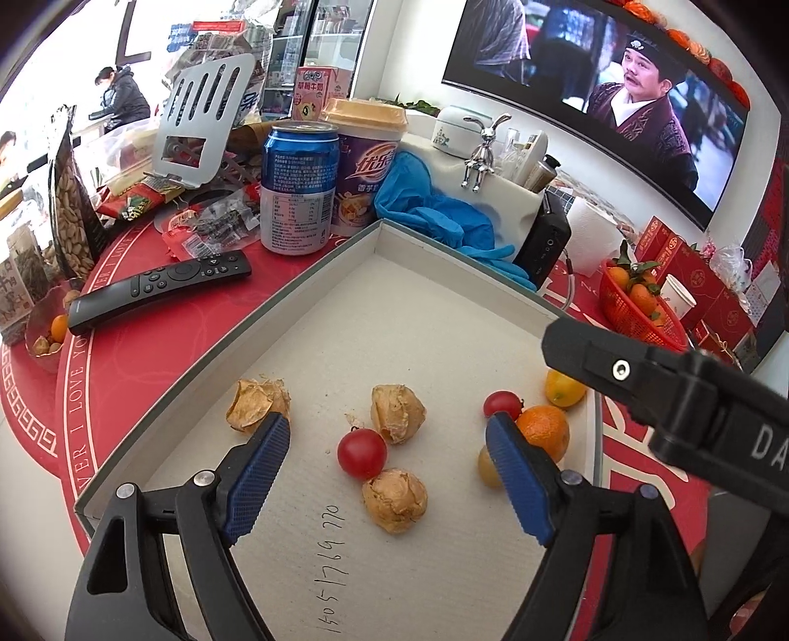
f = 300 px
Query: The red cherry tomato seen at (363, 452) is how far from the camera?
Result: 12.4 cm
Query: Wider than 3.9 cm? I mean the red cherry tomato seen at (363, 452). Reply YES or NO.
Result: NO
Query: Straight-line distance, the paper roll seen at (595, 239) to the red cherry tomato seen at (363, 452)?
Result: 42.9 cm
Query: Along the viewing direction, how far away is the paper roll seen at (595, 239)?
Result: 34.6 cm
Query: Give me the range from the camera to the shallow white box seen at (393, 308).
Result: 22.5 cm
